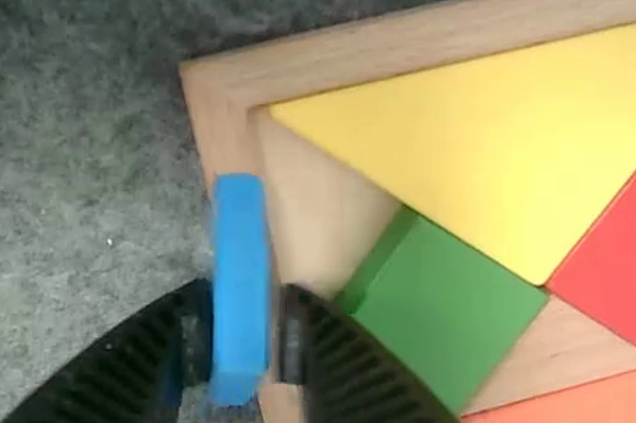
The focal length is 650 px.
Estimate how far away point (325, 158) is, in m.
0.125
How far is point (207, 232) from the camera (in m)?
0.131
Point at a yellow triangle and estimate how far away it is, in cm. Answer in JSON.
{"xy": [513, 133], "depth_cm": 12.5}
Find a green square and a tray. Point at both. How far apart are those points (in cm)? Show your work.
Green square: pixel (441, 307), depth ≈ 13.3 cm
Tray: pixel (225, 90), depth ≈ 11.5 cm
Difference in the image plane ≈ 5.9 cm
Depth difference = 13.3 - 11.5 = 1.8 cm
Distance = sqrt(difference in the image plane^2 + depth difference^2) = sqrt(5.9^2 + 1.8^2) = 6.2 cm
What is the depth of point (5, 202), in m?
0.123
